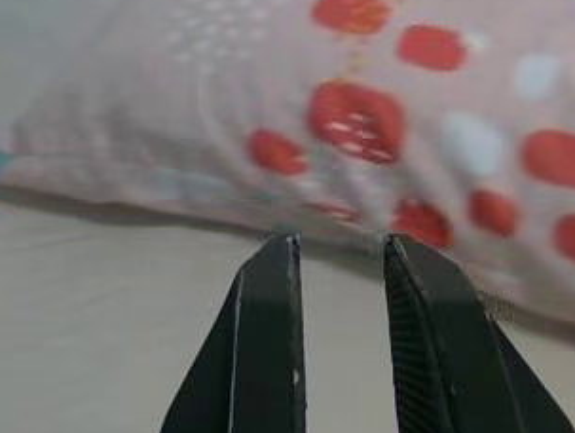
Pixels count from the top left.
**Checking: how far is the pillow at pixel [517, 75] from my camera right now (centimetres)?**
33.9

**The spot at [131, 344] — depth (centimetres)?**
39.8

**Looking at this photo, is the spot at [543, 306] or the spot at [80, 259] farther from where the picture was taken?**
spot at [80, 259]

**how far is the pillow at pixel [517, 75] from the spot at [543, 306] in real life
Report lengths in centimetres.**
11.1

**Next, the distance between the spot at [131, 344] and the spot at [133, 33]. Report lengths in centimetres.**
16.0

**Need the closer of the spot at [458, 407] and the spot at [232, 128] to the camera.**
spot at [458, 407]

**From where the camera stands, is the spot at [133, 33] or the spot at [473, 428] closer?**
spot at [473, 428]

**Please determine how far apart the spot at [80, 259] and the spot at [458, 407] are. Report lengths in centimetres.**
37.7

